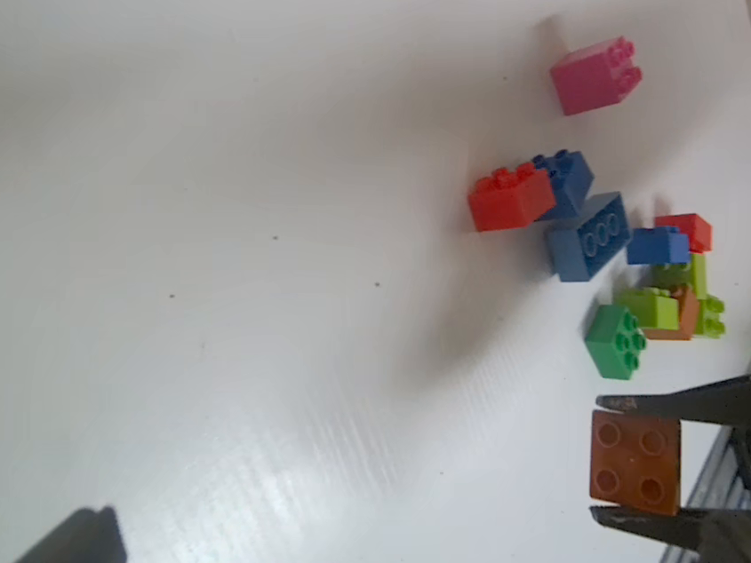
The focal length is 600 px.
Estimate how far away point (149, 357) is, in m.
0.193
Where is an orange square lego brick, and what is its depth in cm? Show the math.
Location: (634, 455)
Endpoints: (591, 461), (680, 464)
Apparent size = sqrt((680 - 591)^2 + (464 - 461)^2) = 89 px
True size ≈ 3.3 cm
Distance = focal length * true size / apparent size = 600 * 3.3 / 89 = 22.2 cm
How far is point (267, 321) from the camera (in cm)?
22.4
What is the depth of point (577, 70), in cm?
36.8
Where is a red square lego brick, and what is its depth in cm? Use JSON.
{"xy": [687, 222], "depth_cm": 44.2}
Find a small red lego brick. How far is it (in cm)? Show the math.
Location: (509, 196)
Endpoints: (469, 207), (552, 189)
Apparent size = sqrt((552 - 469)^2 + (207 - 189)^2) = 85 px
True size ≈ 4.3 cm
Distance = focal length * true size / apparent size = 600 * 4.3 / 85 = 30.4 cm
